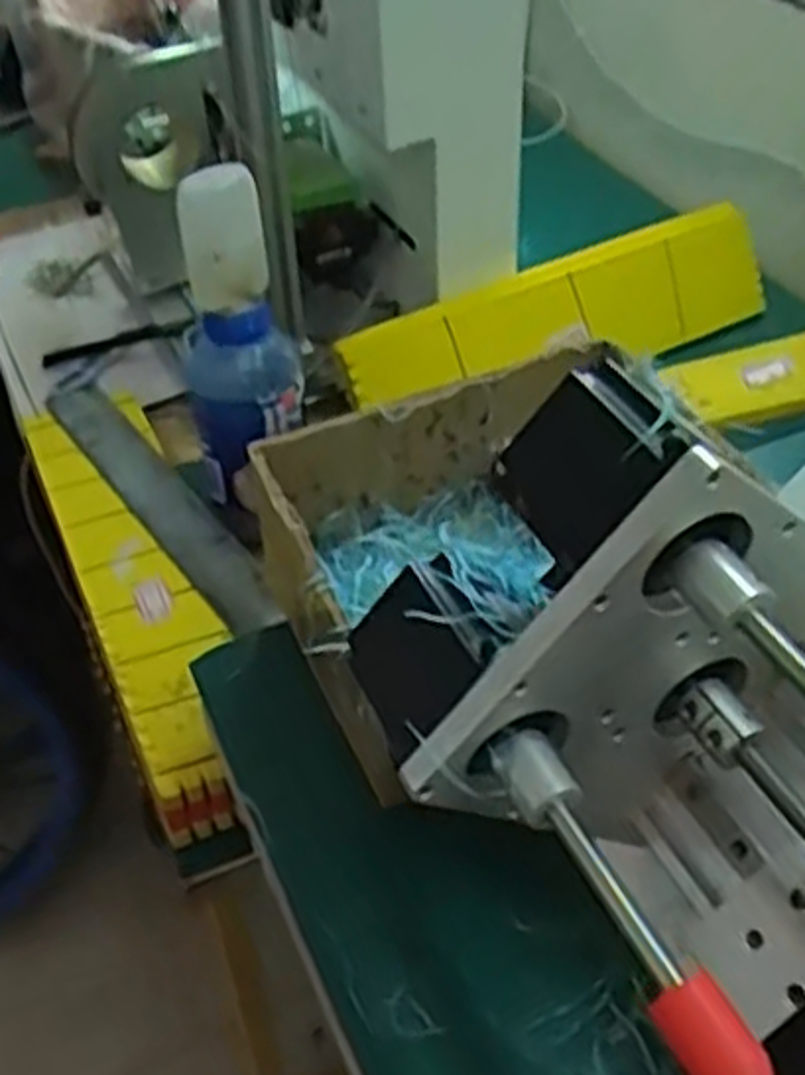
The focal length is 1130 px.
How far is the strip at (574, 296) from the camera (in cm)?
83.3
